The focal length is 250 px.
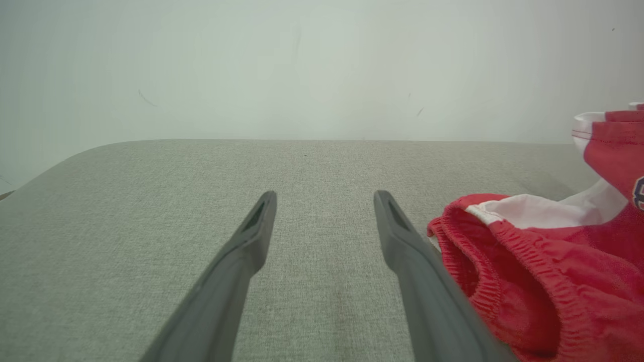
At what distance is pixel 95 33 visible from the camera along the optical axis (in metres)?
0.403

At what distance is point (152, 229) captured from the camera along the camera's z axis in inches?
8.28

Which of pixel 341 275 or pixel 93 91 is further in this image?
pixel 93 91

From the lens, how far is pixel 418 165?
1.023ft

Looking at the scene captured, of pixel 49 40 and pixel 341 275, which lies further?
pixel 49 40

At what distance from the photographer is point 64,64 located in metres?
0.423

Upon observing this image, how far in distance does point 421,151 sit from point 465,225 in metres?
0.204

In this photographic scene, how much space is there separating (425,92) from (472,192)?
0.969 feet

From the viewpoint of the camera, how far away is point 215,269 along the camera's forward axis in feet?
0.226

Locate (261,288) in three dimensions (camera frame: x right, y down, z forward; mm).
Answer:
(-41, 78, 168)

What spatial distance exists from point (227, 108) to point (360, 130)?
273 mm

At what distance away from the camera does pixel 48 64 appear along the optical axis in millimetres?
421

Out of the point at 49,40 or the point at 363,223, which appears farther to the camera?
the point at 49,40

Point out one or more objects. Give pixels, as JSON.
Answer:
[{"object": "elastic waistband", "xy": [483, 271]}]

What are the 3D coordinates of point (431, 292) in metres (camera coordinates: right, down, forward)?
(0.028, 0.030, 0.062)

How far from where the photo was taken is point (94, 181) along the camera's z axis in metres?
0.274

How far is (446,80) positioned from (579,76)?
0.292 meters

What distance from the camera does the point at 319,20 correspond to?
1.358 ft
